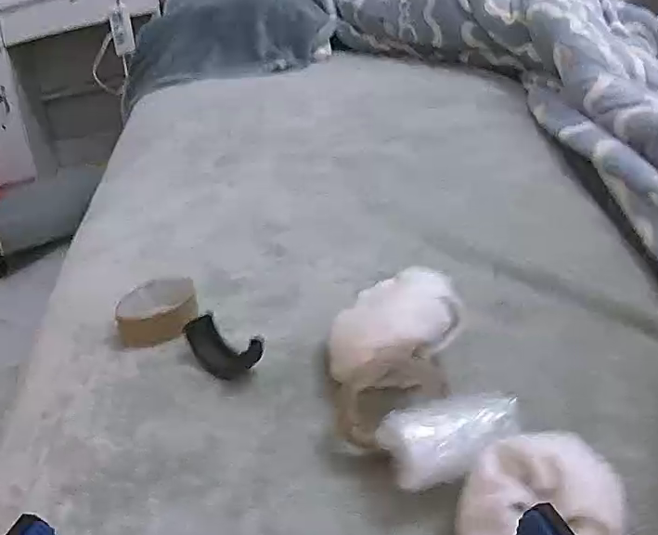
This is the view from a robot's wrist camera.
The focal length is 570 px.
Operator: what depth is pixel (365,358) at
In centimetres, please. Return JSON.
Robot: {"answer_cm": 28}
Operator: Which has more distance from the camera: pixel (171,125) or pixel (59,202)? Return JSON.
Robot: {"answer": "pixel (59,202)"}
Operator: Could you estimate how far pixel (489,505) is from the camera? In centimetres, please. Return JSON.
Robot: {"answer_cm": 19}
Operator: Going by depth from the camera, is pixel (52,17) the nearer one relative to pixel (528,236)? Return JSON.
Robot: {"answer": false}
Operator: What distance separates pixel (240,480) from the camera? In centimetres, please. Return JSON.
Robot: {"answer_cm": 25}
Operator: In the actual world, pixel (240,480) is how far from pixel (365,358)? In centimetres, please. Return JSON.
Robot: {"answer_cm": 8}
